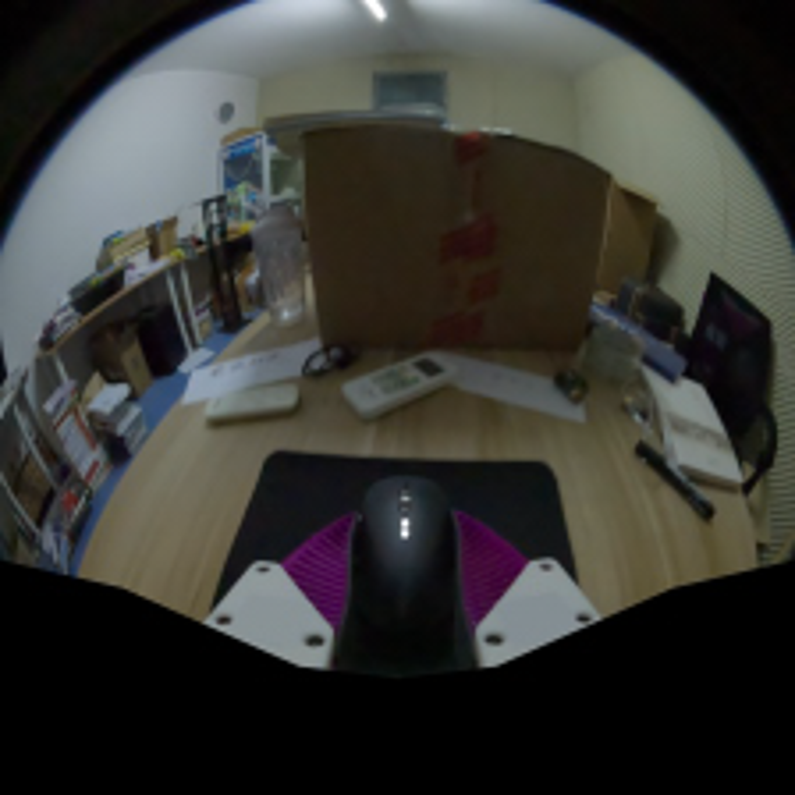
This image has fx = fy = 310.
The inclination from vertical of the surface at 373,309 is 3°.
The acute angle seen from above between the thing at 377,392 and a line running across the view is 33°.
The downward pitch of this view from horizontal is 38°.
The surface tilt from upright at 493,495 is 88°.
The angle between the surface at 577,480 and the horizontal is 0°.
